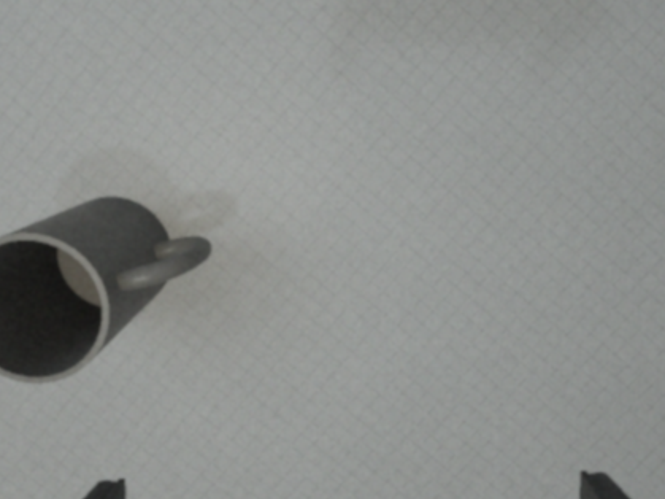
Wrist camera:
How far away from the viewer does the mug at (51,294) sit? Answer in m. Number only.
0.418

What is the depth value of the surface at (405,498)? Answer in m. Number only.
0.466

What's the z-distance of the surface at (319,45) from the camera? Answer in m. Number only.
0.406

